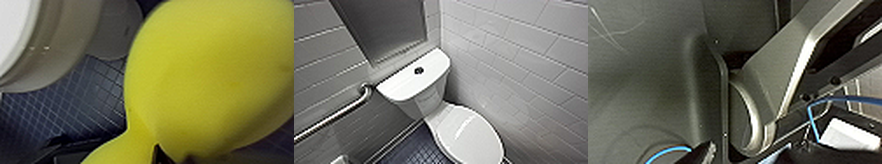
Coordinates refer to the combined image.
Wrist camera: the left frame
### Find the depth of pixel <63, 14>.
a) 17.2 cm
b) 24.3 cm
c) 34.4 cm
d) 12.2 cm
a

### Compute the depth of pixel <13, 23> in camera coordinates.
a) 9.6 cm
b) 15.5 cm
b

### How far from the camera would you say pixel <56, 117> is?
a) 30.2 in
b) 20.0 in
a

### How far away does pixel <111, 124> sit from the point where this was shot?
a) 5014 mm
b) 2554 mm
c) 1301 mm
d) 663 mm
d

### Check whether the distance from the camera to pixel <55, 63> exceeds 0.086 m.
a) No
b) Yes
b

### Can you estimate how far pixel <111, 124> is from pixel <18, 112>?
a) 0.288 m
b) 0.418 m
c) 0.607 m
c

